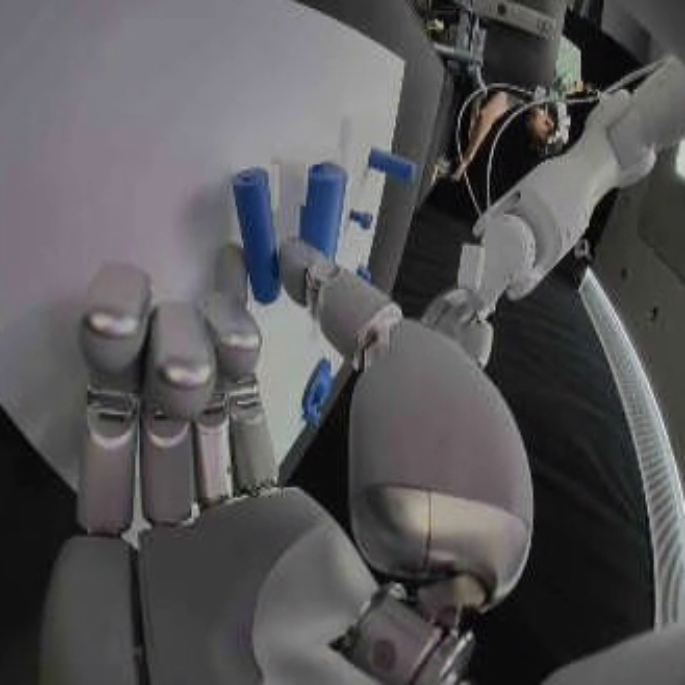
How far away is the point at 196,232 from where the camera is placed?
103mm

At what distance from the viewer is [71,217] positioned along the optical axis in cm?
5.2

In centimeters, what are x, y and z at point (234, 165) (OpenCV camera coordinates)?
(-4.6, -6.4, 10.8)

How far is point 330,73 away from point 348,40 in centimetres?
3.4

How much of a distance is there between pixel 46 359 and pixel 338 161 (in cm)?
20.4

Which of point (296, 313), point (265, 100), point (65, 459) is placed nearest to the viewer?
point (65, 459)

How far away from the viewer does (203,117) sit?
0.273 feet

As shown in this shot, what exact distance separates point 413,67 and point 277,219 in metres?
0.314

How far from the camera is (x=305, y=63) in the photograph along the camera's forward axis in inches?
4.81

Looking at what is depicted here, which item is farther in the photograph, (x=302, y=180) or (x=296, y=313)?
(x=296, y=313)

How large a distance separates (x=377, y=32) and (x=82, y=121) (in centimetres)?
24.0

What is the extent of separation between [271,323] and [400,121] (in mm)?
293

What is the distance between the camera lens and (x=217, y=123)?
3.57 inches

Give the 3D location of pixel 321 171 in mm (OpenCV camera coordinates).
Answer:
(-9, -73, 139)

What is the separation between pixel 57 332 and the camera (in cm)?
5.8

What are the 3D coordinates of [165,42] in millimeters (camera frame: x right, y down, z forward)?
(-52, -79, 57)

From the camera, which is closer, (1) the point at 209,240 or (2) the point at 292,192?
(1) the point at 209,240

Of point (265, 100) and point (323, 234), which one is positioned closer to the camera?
point (265, 100)

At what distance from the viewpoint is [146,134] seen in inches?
2.59

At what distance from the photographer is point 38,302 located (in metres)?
0.050

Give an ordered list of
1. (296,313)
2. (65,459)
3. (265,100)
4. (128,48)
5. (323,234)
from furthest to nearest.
1. (296,313)
2. (323,234)
3. (265,100)
4. (65,459)
5. (128,48)

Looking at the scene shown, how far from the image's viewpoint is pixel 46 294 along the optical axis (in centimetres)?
5.2

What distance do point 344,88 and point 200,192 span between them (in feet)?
0.439
